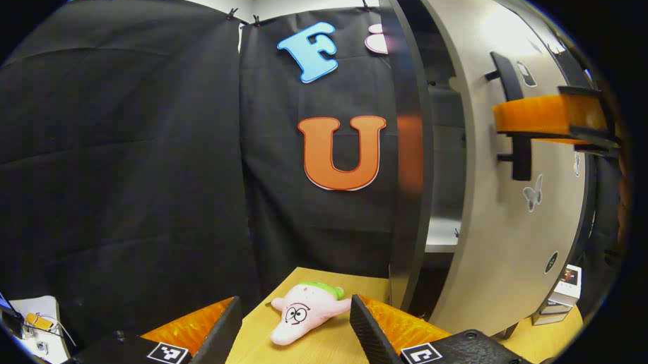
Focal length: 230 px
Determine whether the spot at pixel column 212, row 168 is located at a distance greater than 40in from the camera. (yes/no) No.
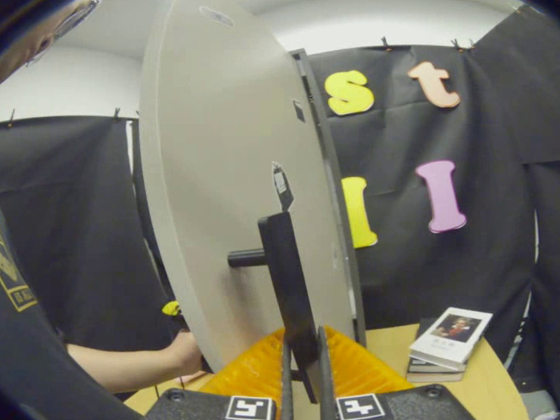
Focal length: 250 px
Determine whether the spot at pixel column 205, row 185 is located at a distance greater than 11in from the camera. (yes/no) No.
